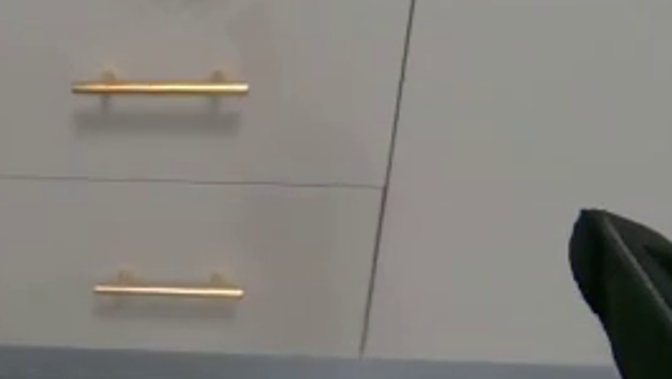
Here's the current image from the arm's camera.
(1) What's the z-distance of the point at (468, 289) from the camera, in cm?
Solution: 93.4
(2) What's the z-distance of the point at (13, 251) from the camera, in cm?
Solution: 85.1
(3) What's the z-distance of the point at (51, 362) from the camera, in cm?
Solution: 95.9
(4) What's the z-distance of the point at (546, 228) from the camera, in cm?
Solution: 89.5
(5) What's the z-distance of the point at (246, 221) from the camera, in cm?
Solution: 85.1
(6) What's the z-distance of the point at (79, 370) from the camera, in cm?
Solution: 96.4
